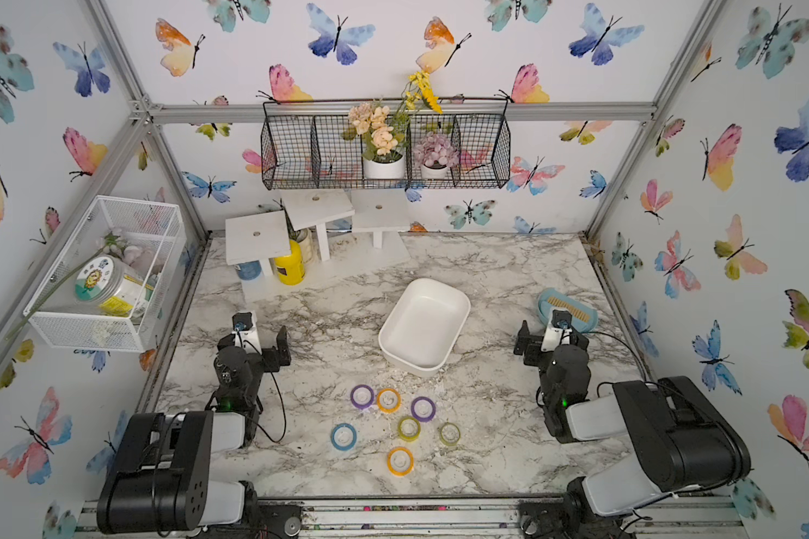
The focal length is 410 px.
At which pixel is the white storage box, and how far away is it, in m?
(423, 329), 1.022 m
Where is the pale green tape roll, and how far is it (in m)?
(449, 432), 0.864 m
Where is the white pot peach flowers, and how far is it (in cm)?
(381, 130), 82.0 cm
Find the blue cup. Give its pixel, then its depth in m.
(251, 270), 1.077 m
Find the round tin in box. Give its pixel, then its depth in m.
(102, 278), 0.642 m
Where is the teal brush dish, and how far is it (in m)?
(583, 317), 1.039 m
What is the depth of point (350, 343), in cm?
100.3
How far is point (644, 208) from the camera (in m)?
1.04
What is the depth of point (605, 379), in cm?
94.8
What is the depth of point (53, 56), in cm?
73.2
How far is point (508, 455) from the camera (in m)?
0.84
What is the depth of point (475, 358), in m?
0.98
